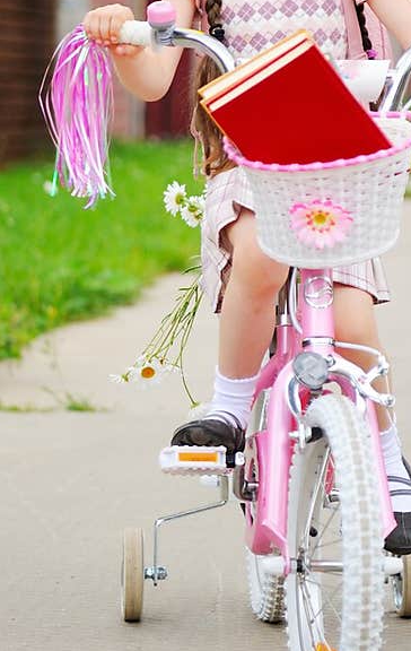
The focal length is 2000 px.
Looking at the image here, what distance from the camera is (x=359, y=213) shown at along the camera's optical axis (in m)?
3.23

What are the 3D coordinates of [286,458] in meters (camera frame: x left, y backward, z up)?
(-0.15, -3.61, -0.24)

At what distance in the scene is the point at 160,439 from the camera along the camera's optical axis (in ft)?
19.1

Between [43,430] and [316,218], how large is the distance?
2.81m

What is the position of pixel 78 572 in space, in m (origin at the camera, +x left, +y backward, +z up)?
(0.28, -4.47, -0.54)

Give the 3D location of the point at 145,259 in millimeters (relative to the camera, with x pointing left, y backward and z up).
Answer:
(286, -9474, 313)

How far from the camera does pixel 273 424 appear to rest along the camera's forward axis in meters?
3.61

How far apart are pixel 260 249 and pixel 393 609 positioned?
994mm

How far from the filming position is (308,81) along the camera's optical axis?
3.05 m

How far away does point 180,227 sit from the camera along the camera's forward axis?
35.9 feet

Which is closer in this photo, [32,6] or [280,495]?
[280,495]

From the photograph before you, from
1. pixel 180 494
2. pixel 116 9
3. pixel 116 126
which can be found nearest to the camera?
pixel 116 9

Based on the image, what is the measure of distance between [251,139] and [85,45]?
2.28 feet

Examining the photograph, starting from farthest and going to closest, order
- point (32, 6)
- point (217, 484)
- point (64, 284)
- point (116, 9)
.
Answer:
point (32, 6), point (64, 284), point (217, 484), point (116, 9)

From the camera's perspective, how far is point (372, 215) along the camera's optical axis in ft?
10.6

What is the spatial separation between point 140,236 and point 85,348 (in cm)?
292

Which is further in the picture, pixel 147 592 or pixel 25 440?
pixel 25 440

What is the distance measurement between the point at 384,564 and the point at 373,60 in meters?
0.94

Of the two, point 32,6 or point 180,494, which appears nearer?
point 180,494

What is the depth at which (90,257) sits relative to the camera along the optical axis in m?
9.12

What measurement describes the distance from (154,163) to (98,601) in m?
12.0

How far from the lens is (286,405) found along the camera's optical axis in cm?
359

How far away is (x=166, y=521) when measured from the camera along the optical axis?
4.38m
